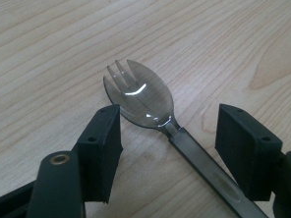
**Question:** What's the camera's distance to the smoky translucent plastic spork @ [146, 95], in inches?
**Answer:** 5.1 inches

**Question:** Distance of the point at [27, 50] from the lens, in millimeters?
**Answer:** 143 millimeters

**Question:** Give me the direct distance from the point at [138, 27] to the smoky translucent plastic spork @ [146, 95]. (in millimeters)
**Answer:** 56 millimeters

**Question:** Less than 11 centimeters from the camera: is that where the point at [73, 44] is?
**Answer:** no

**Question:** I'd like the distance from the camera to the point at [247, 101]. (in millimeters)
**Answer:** 137 millimeters

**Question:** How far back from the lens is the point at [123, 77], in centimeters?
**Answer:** 13.5 centimeters

